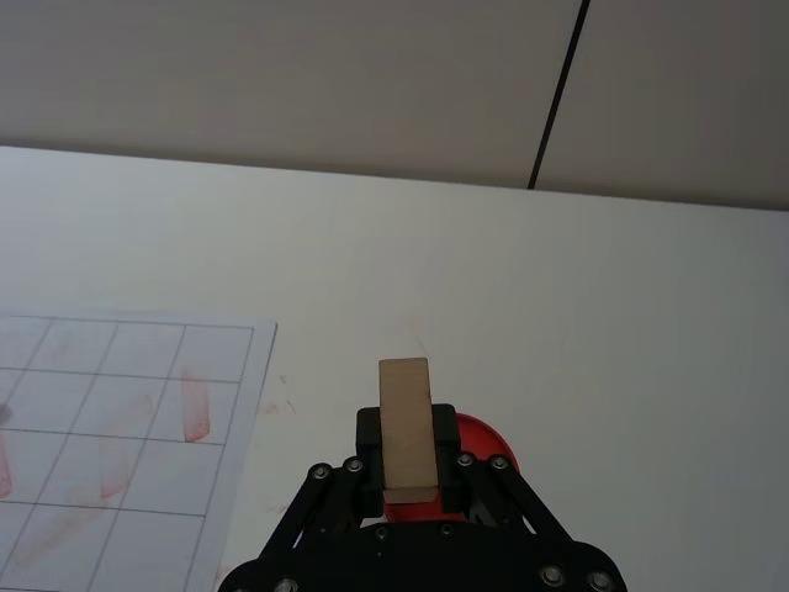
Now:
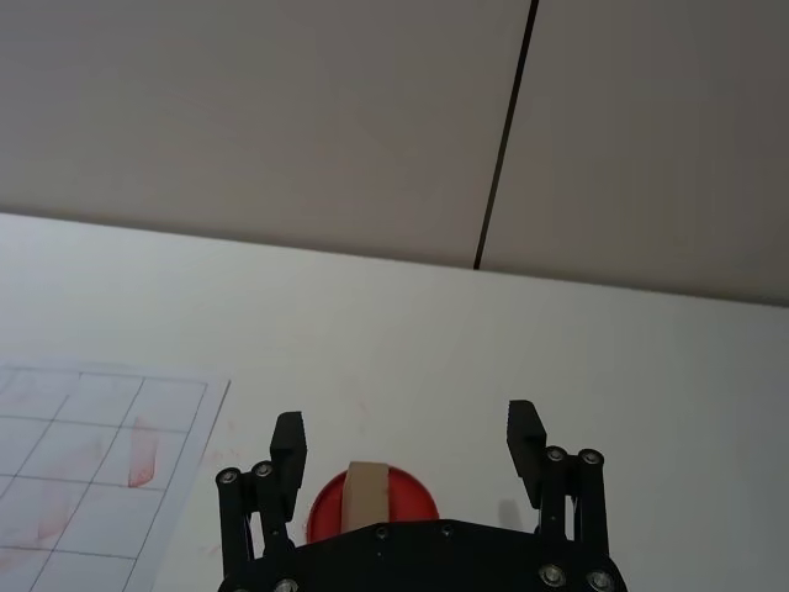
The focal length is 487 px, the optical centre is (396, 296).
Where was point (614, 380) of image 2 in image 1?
[691, 311]
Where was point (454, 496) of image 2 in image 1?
[526, 441]
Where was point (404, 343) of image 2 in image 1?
[462, 277]
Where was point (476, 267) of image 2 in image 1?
[531, 186]
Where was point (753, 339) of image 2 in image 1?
out of view
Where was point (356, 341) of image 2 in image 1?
[409, 276]
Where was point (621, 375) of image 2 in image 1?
[698, 305]
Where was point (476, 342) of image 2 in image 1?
[539, 273]
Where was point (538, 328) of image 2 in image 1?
[605, 255]
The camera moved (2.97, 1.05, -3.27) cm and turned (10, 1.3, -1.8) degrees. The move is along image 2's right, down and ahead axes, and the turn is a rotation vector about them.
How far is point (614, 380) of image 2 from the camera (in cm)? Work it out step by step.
Same point in image 1: (691, 311)
Lens distortion: small
With the camera's turn undone = (691, 311) rotated by (-10, -1.3, 1.8) degrees = (681, 406)
Parallax in x = 681 - 614 = 67 px
Pixels from centre = 681 - 396 = 285 px
Depth = (focal length * move right - pixels from centre * move ahead) / parallax = (487 * 2.97 - 285 * (-3.27)) / 67 = (1446.39 - (-931.95)) / 67 = 2378.34 / 67 = 35.5 cm
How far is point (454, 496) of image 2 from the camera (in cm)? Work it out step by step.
Same point in image 1: (526, 441)
Lens distortion: small
With the camera's turn undone = (526, 441) rotated by (-10, -1.3, 1.8) degrees = (517, 543)
Parallax in x = 517 - 454 = 63 px
Pixels from centre = 517 - 396 = 121 px
Depth = (focal length * move right - pixels from centre * move ahead) / parallax = (487 * 2.97 - 121 * (-3.27)) / 63 = (1446.39 - (-395.67)) / 63 = 1842.06 / 63 = 29.2 cm
